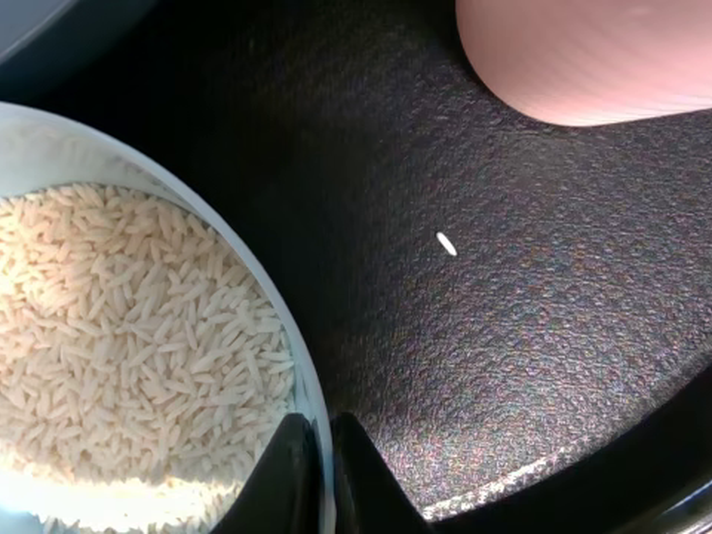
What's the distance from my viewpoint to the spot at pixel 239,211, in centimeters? ~12.1 cm
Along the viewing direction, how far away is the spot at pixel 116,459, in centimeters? ~11.7 cm
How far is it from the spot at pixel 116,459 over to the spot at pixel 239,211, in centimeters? ~7.0 cm
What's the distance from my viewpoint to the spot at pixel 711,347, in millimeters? ~124 mm
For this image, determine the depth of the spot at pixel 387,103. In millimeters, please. ~120 mm
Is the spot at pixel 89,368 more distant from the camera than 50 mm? Yes
